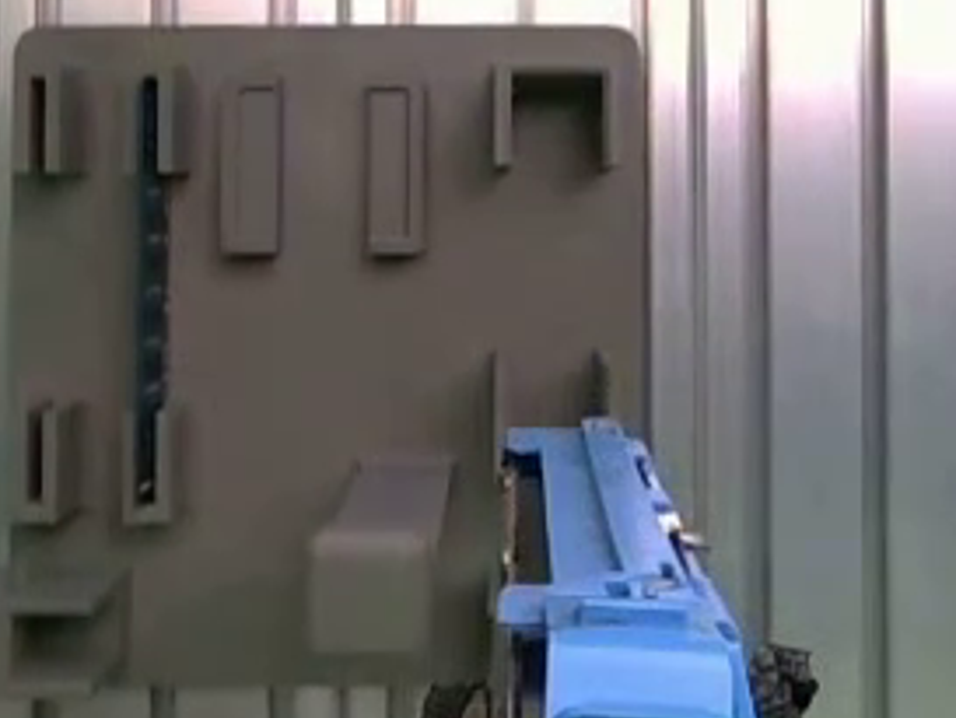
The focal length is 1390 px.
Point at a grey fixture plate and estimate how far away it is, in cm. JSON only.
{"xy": [337, 355], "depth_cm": 45.1}
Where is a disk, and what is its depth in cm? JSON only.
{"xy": [611, 660], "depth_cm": 13.1}
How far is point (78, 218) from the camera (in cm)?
45.2
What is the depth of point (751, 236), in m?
0.465
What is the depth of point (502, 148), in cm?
42.0
